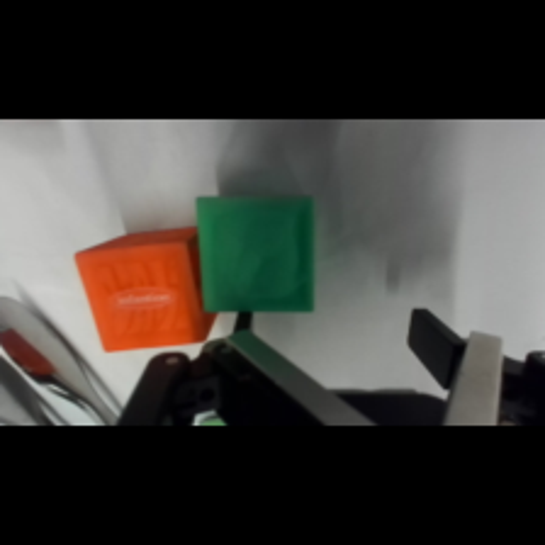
Question: Could you estimate how far the green block is from the camera? I need it in centimeters.
Answer: It's 13.1 centimeters away.

Question: Does a 2 centimeters opening suffice to grasp the green block across its width? Return a boolean.
Answer: false

